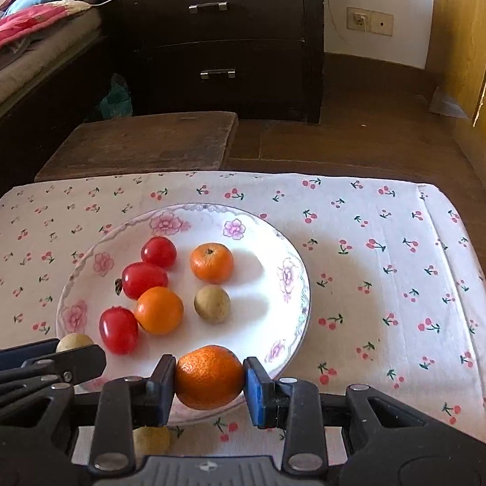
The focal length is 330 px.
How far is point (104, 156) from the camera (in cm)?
41.4
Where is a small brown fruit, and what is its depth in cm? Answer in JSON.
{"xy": [211, 305], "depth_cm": 22.9}
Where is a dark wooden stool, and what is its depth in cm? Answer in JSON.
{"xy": [151, 140], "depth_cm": 41.9}
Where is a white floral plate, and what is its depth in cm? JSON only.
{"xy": [262, 254], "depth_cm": 25.7}
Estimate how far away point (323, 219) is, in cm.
29.4
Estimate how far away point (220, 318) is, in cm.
23.3
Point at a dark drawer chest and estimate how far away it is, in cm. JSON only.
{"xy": [231, 45], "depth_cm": 67.1}
